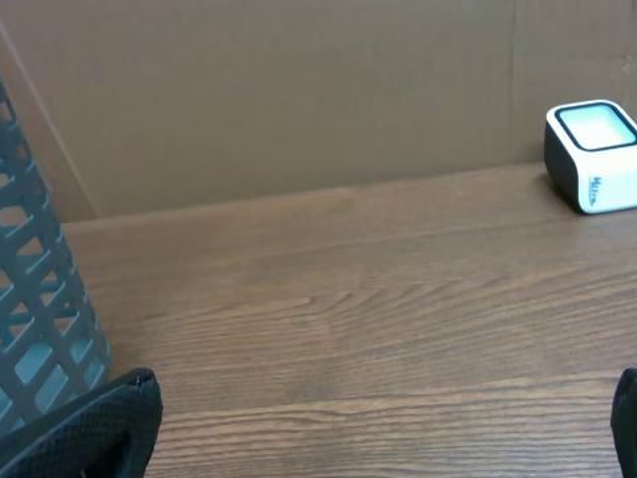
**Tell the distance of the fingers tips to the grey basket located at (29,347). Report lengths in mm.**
about 231 millimeters

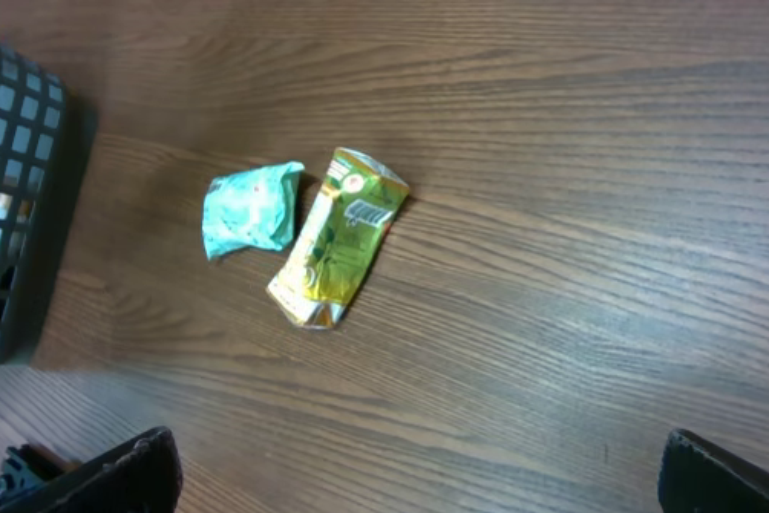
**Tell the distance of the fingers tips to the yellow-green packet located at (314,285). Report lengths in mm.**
about 283 millimeters

